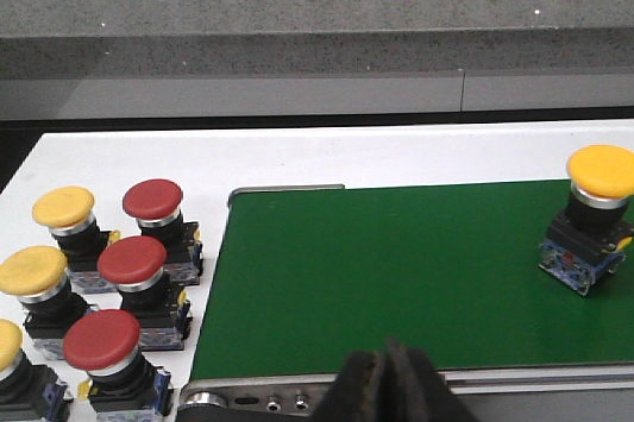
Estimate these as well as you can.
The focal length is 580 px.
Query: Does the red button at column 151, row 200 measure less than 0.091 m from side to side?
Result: yes
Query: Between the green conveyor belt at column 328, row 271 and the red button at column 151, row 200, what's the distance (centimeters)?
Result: 13.5 cm
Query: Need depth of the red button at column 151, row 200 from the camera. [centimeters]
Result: 38.5 cm
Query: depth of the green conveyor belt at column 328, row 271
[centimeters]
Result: 34.4 cm
